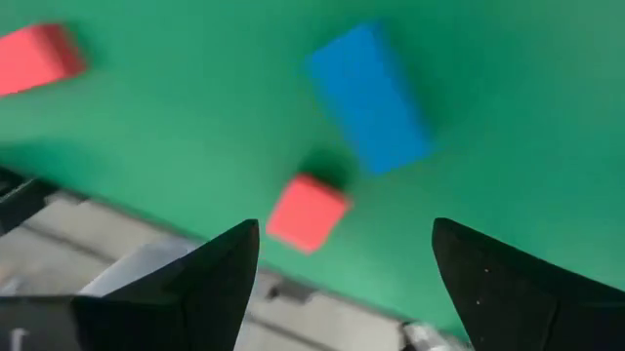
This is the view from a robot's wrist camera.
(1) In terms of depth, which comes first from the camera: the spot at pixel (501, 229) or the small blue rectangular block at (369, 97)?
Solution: the small blue rectangular block at (369, 97)
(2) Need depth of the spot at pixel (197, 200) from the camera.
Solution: 9.1 inches
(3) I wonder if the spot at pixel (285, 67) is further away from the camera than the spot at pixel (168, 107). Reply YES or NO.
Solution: NO
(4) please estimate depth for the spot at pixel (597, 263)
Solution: 7.0 inches
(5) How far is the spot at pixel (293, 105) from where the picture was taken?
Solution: 6.6 inches
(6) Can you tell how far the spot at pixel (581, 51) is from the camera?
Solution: 4.8 inches
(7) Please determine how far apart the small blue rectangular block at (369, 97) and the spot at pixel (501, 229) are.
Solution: 4.6 inches
